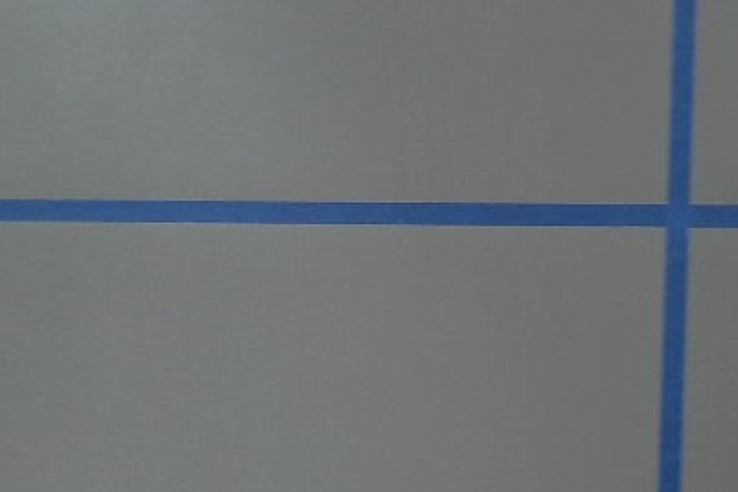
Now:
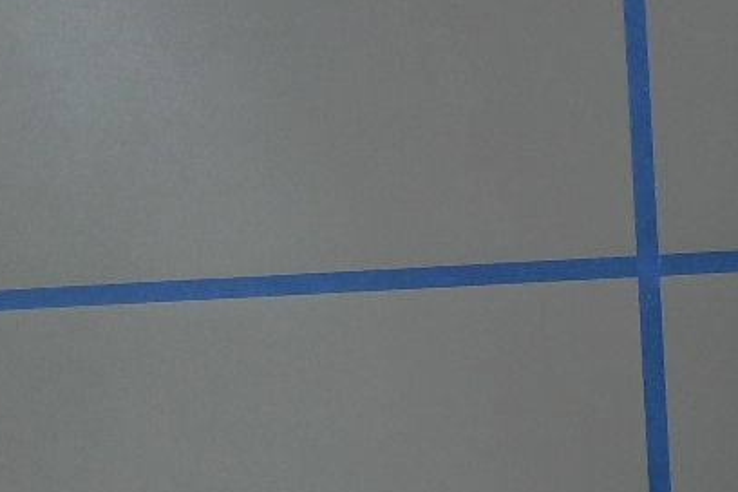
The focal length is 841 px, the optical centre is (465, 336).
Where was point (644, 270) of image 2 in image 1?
[674, 220]
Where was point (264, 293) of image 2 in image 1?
[273, 220]
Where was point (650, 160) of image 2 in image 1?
[687, 105]
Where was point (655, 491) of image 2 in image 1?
[669, 449]
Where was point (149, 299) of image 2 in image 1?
[149, 218]
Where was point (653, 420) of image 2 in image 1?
[672, 376]
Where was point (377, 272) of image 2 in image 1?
[394, 204]
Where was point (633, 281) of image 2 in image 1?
[662, 230]
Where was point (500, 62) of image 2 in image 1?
out of view
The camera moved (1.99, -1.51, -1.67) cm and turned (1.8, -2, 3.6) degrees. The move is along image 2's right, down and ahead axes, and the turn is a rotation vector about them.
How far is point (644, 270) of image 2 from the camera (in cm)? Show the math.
Match in image 1: (674, 220)
Lens distortion: small
With the camera's turn undone = (674, 220) rotated by (-1.8, 2, -3.6) degrees = (698, 232)
Disparity in x = 698 − 644 = 54 px
Pixels from centre = 698 − 465 = 233 px
Depth = (focal length × move right − pixels from centre × move ahead) ÷ disparity = (841 × 1.99 − 233 × (-1.67)) ÷ 54 = (1673.59 − (-389.11)) ÷ 54 = 2062.7 ÷ 54 = 38.2 cm
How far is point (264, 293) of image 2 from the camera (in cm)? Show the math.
Match in image 1: (273, 220)
Lens distortion: small
With the camera's turn undone = (273, 220) rotated by (-1.8, 2, -3.6) degrees = (298, 259)
Disparity in x = 298 − 264 = 34 px
Pixels from centre = 298 − 465 = -167 px
Depth = (focal length × move right − pixels from centre × move ahead) ÷ disparity = (841 × 1.99 − (-167) × (-1.67)) ÷ 34 = (1673.59 − 278.89) ÷ 34 = 1394.7 ÷ 34 = 41.0 cm
